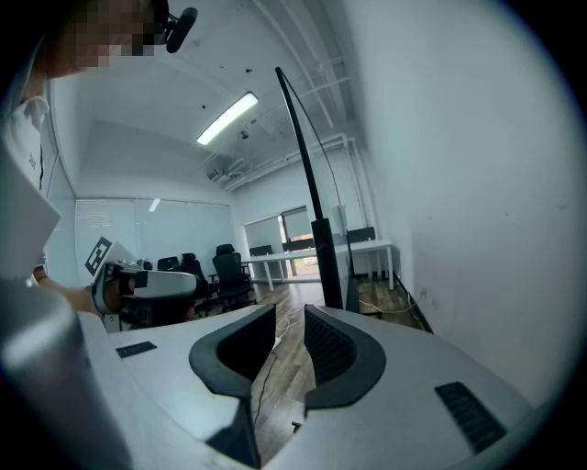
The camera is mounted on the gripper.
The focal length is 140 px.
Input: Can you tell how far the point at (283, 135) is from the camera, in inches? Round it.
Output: 111in.
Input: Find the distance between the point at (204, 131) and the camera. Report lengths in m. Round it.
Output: 1.56m.
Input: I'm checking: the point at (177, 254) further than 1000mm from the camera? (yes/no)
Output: Yes.
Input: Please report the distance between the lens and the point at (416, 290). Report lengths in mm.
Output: 1170mm.
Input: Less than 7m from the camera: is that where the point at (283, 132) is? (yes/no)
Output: Yes.
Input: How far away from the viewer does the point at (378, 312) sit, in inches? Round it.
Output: 51in.
